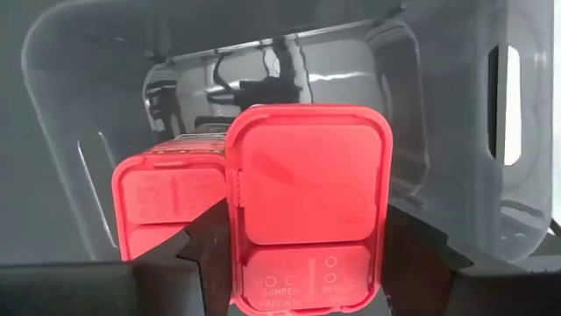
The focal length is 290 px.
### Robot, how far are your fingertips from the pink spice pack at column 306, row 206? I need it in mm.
roughly 31 millimetres

